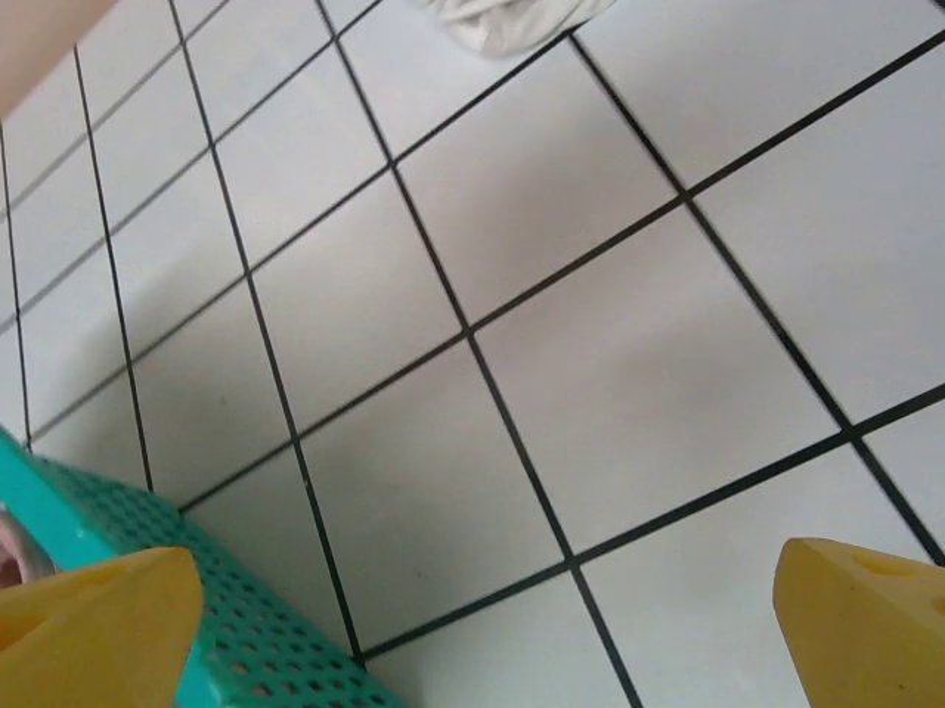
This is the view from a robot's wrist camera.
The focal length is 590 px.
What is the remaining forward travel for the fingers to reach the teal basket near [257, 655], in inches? 2.4 in
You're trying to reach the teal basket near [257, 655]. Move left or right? left
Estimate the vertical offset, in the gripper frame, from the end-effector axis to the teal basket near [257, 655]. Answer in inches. 4.0 in down
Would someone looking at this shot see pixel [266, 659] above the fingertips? no
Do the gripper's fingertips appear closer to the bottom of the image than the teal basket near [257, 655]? no
